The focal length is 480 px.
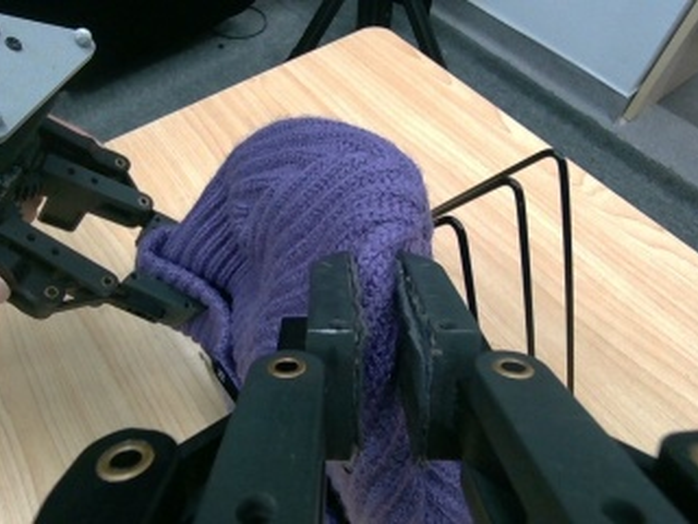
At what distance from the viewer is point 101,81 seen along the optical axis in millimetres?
1425

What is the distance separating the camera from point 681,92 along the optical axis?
54.89 inches

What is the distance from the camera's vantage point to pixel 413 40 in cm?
156.6

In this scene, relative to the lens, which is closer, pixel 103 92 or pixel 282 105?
pixel 282 105

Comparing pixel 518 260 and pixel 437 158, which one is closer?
pixel 518 260

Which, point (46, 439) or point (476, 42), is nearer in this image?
point (46, 439)

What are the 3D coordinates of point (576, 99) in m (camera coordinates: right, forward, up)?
(0.648, 1.367, 0.463)

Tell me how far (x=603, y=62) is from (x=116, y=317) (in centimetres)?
139.8

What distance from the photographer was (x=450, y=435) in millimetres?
80

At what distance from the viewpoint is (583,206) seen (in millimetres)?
408

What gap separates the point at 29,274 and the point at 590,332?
0.340m

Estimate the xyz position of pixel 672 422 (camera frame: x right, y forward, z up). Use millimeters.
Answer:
(208, 310, -103)

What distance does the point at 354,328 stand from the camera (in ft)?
0.256

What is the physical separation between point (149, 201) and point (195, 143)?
229 mm

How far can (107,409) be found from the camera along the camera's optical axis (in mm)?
304

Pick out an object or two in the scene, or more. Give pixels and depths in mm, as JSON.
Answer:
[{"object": "knit", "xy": [319, 206], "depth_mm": 136}]

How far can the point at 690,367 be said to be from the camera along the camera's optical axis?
0.331 m

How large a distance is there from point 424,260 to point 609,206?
0.366 meters
